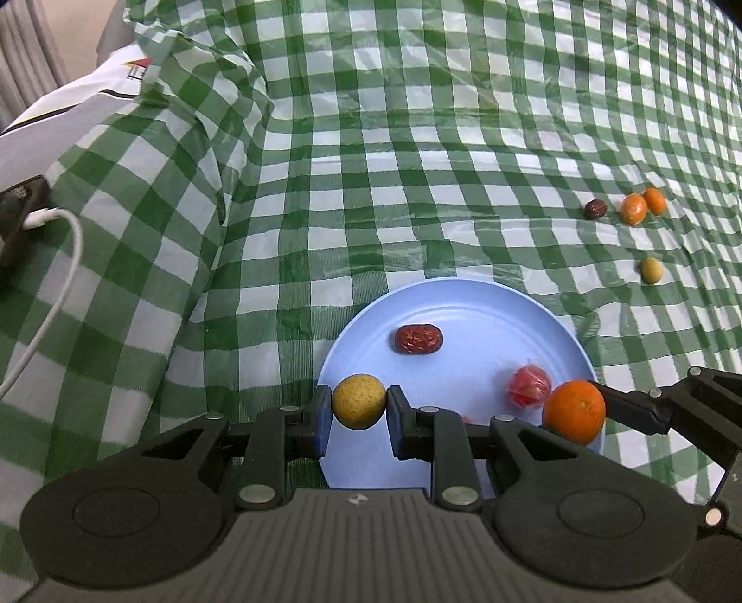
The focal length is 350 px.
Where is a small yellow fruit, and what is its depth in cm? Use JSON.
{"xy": [359, 401], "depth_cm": 13.6}
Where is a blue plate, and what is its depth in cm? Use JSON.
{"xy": [469, 316], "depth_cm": 24.9}
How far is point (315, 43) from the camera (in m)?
0.331
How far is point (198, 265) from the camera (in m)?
0.228
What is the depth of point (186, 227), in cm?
22.8
